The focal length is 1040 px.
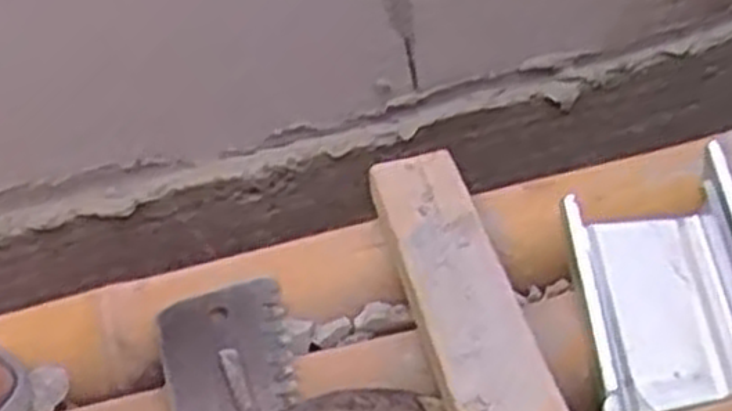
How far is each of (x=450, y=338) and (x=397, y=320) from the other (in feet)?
0.17

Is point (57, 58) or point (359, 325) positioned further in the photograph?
point (57, 58)

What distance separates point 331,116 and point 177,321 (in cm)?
31.2

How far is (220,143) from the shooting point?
820 mm

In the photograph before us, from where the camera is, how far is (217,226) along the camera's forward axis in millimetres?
837

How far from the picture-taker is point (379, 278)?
56.6 cm

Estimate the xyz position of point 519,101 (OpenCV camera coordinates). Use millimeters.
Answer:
(127, -86, 871)

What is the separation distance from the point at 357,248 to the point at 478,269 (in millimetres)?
97

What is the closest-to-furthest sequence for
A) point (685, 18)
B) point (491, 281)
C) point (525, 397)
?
point (525, 397) → point (491, 281) → point (685, 18)

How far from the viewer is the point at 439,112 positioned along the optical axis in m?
0.85

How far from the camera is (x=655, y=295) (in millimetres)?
532

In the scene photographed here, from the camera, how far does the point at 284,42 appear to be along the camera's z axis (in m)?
0.78

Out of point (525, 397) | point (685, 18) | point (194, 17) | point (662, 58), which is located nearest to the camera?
point (525, 397)

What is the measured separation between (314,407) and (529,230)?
0.621 feet

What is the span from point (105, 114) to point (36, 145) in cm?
6.1

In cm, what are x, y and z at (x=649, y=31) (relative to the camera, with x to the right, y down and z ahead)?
(25.5, -15.7, 94.8)

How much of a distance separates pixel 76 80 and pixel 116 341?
31.0 centimetres

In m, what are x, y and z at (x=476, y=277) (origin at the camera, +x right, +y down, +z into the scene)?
(0.054, 0.035, 0.508)

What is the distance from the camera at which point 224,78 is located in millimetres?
796

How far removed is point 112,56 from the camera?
0.79 meters

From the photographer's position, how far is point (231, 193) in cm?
83.0

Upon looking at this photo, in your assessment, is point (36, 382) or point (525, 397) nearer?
point (525, 397)
